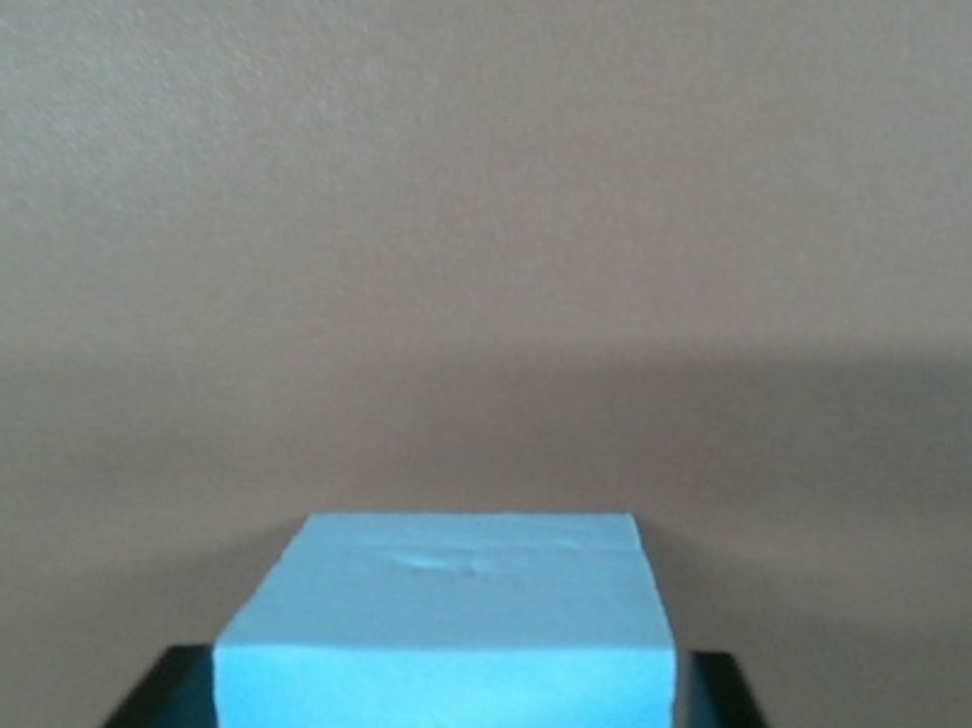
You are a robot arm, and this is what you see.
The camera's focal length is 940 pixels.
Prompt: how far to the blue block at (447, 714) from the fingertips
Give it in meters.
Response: 0.050 meters.

